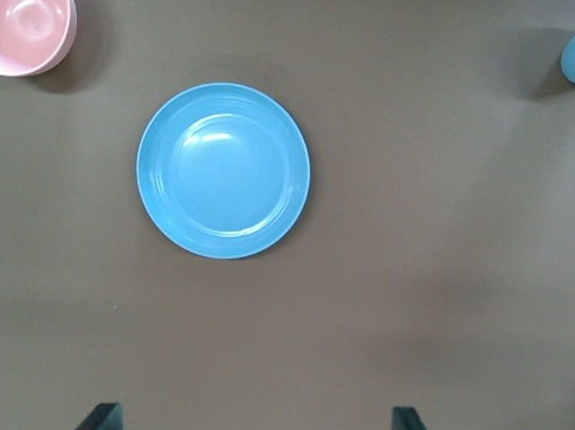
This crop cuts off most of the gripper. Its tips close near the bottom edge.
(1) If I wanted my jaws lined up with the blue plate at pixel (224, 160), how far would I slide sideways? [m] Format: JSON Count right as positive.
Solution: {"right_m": -0.065}
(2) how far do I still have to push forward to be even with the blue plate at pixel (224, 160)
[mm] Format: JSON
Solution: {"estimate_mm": 394}
